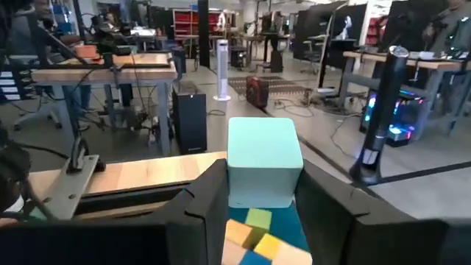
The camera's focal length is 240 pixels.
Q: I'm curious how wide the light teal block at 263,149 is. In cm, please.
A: It measures about 3.0 cm.
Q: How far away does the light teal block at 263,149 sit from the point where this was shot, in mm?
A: Depth: 99 mm.
